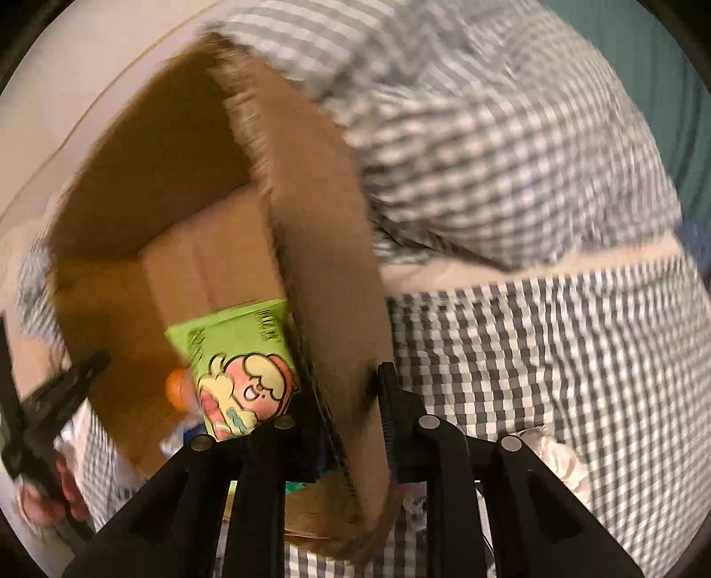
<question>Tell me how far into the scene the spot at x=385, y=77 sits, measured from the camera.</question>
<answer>The spot at x=385, y=77 lies at roughly 16.4 cm from the camera.</answer>
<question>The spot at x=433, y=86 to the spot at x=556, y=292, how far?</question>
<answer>The straight-line distance between the spot at x=433, y=86 and the spot at x=556, y=292 is 22.5 cm.</answer>
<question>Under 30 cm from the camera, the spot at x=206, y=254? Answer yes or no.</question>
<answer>yes</answer>
